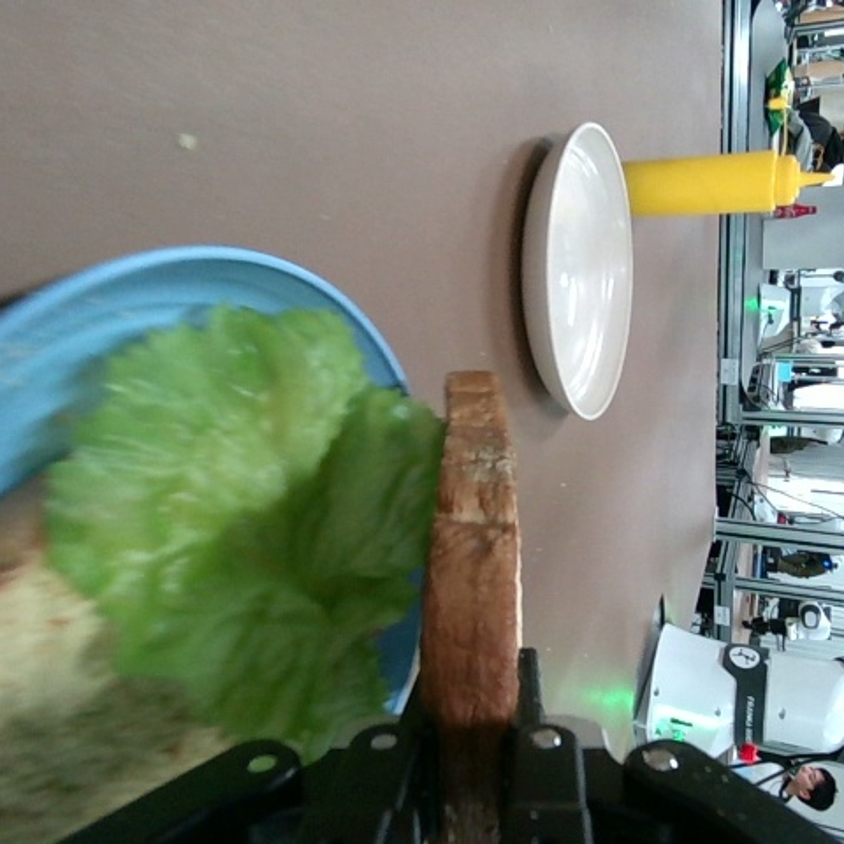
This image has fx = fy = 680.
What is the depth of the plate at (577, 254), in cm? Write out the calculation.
Physical span ≈ 19.0 cm
Opposite edges: (577, 129), (577, 414)
Span in the image = 414 − 129 = 285 px
Distance = focal length × physical span ÷ span in the image = 680 × 19.0 ÷ 285 = 45.3 cm
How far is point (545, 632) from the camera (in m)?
0.518
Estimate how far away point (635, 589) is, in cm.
81.1
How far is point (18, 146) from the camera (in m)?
0.157
